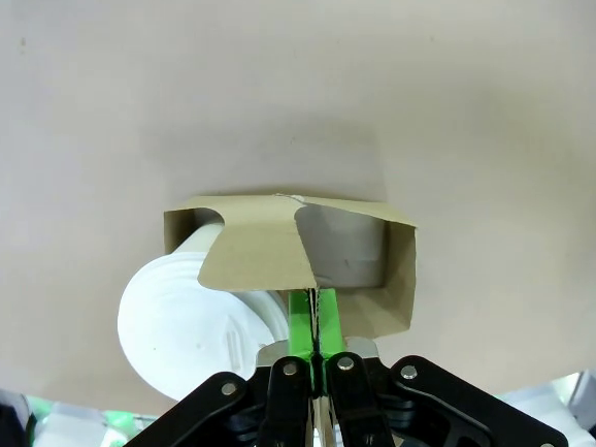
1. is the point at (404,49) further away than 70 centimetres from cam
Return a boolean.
false
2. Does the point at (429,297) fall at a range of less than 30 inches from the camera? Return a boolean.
true
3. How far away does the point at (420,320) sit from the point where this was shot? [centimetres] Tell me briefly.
Looking through the camera, the point at (420,320) is about 36.1 centimetres away.
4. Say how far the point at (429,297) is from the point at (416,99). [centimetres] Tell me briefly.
The real-world distance between the point at (429,297) and the point at (416,99) is approximately 19.2 centimetres.
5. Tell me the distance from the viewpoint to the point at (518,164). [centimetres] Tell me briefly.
The point at (518,164) lies at roughly 33.0 centimetres from the camera.
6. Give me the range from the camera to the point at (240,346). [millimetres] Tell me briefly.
In this image, the depth of the point at (240,346) is roughly 172 millimetres.
